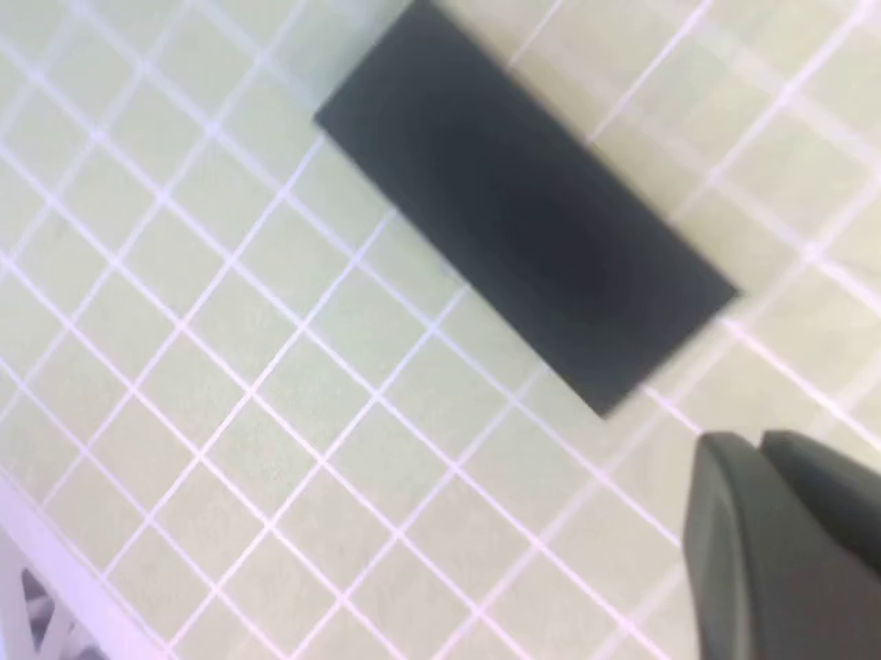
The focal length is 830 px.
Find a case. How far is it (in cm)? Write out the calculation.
Location: (532, 205)
Edge pixels: (455, 268), (581, 143)
Apparent span = √((581 − 455)² + (268 − 143)²) = 177 px
Physical span ≈ 6.7 cm
Depth = focal length × physical span / apparent span = 830 × 6.7 / 177 = 31.4 cm
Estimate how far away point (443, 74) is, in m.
0.332
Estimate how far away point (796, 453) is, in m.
0.110
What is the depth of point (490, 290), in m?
0.328
